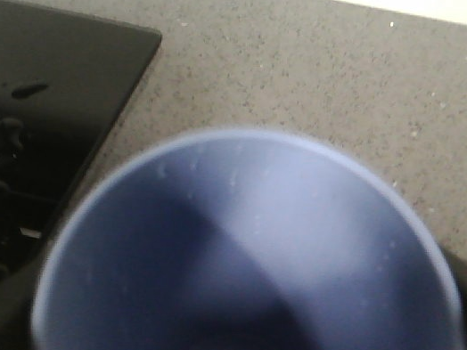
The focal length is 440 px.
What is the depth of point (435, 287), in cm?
8.6
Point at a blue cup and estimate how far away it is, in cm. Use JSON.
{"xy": [237, 247], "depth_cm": 12.8}
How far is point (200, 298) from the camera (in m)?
0.129
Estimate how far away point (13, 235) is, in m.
0.205
